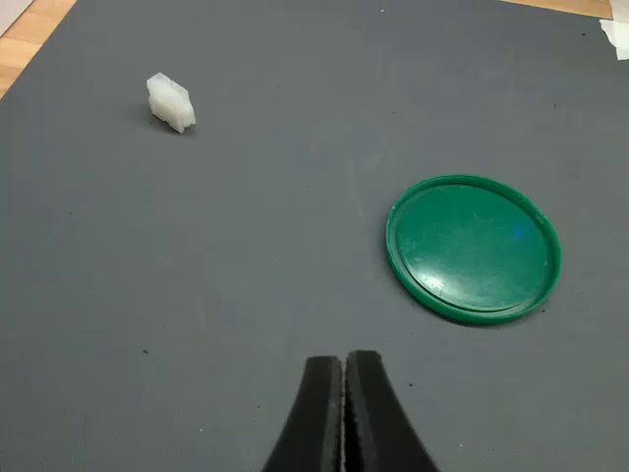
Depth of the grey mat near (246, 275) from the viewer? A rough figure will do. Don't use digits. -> Eleven inches.
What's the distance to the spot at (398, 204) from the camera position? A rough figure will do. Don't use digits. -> Twelve inches.
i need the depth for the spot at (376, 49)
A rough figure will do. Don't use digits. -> Fifteen inches.
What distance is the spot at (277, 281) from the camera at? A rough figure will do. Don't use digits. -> Eleven inches.
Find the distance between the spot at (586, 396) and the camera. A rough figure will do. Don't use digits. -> Ten inches.
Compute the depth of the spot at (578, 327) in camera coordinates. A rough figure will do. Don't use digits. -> Eleven inches.
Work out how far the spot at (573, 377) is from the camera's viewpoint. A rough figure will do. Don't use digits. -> Ten inches.
